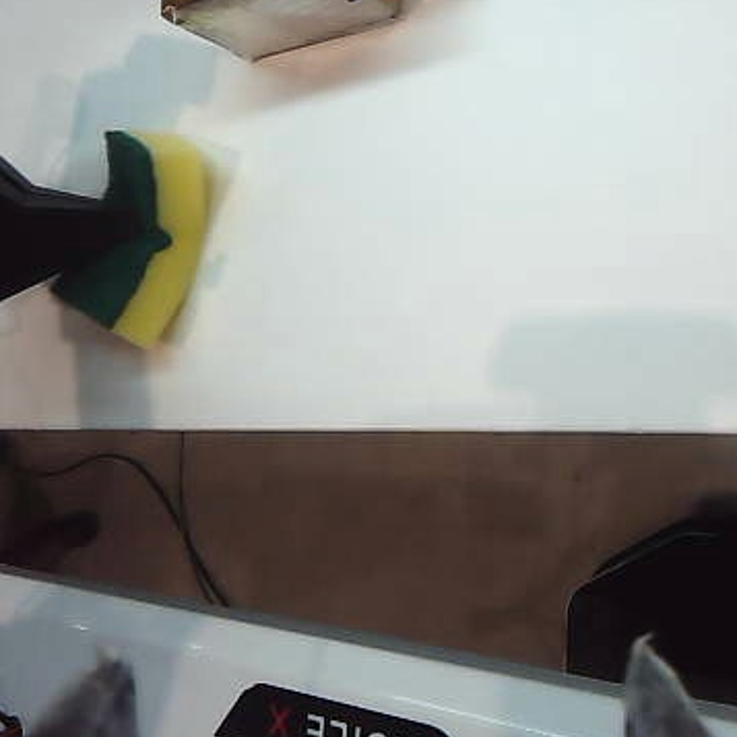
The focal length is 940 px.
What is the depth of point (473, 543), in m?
1.216
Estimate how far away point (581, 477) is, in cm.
113.5
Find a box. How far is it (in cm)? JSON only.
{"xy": [279, 1], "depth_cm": 39.5}
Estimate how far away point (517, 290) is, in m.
0.355
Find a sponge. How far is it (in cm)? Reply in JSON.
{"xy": [133, 287], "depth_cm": 47.3}
